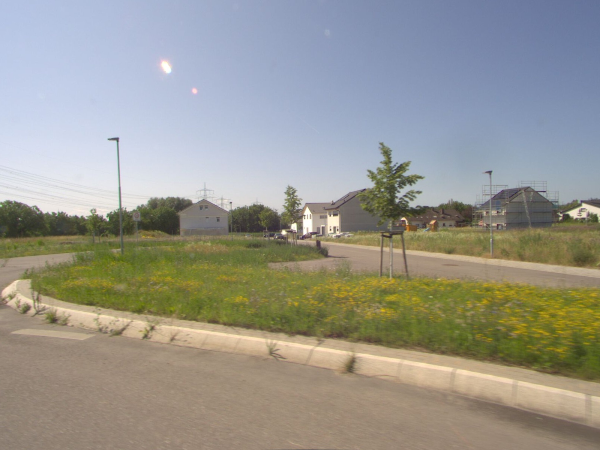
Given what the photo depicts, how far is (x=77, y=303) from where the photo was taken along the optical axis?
22.8 ft

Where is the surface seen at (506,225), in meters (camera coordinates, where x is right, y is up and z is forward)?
(41.06, -0.14, 72.63)

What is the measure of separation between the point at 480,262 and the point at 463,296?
1587 cm

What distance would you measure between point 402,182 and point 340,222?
57.4 meters

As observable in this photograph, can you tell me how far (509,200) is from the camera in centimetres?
7144

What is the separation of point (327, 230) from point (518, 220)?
38274 mm

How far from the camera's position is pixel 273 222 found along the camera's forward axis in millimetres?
38869

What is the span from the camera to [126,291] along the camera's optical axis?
6.73 meters

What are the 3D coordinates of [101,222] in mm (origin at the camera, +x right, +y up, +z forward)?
(-23233, 319, 43516)

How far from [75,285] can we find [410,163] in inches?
361

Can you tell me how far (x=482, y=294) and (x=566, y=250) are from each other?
56.8ft

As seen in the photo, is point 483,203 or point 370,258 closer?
point 370,258

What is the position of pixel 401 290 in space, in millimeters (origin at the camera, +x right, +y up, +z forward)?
(1783, -1094, 6402)

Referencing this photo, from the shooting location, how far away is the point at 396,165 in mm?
11014

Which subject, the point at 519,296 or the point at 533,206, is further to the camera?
the point at 533,206

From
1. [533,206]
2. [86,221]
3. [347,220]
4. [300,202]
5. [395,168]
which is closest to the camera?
[395,168]

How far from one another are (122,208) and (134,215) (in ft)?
30.2

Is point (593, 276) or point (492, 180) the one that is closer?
point (593, 276)

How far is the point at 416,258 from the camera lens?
23.5 m

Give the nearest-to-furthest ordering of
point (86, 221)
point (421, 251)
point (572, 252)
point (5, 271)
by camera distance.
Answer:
point (5, 271) → point (572, 252) → point (421, 251) → point (86, 221)

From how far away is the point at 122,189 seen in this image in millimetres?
21190

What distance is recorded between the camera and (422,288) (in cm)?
663

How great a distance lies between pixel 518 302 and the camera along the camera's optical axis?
5271 mm
